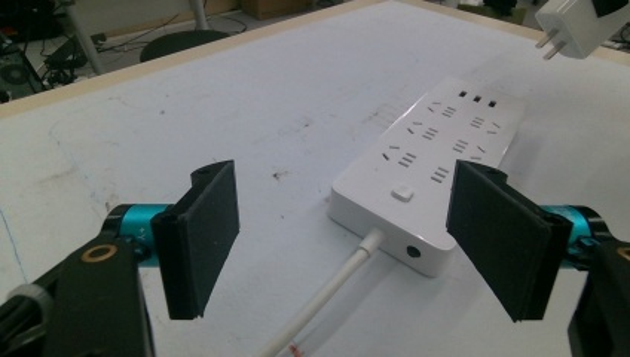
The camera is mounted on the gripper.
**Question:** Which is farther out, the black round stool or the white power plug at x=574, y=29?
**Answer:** black round stool

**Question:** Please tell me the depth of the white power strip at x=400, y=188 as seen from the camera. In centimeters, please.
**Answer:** 21.4

